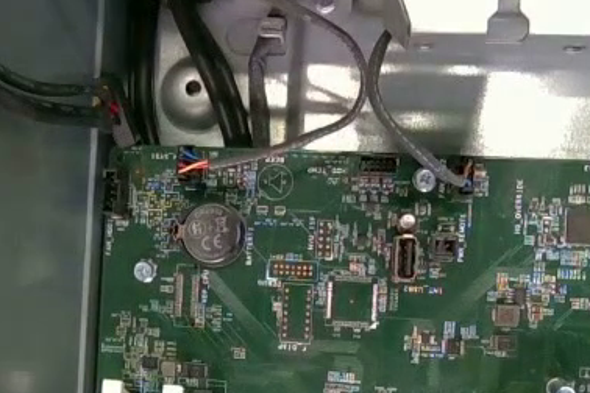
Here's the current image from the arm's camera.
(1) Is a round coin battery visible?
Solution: Yes
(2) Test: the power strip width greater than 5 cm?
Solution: I'd need a view that shows the power strip, and this one doesn't.
